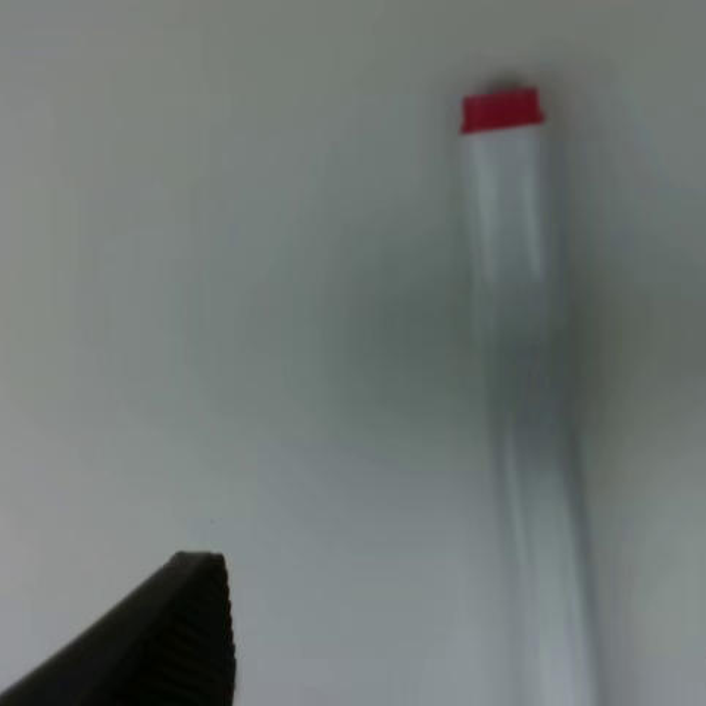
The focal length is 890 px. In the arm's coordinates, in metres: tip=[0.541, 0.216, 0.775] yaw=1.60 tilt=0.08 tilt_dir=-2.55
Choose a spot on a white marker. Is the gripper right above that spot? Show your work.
White marker: pixel (522, 411)
Spot straight below the gripper: (479, 436)
Gap right in the image ≈ 0.008 m
Gap up in the image ≈ 0.006 m
Image right, in the arm's axes = (cos(yaw), sin(yaw)) = (cos(1.60), sin(1.60)) = (-0.029, 1.000)
Image up, in the arm's axes = (-sin(yaw), cos(yaw)) = (-1.000, -0.029)
Move = gap right × image right + gap up × image up = 0.008 × (-0.029, 1.000) + 0.006 × (-1.000, -0.029) = (-0.006, 0.008) m
Goal = tip + move = (0.541, 0.216) + (-0.006, 0.008) = (0.535, 0.224) m
Distance to move = √((-0.006)² + 0.008²) = 0.010 m
Lined up (within 0.02 m)? 0.010 < 0.02, so yes
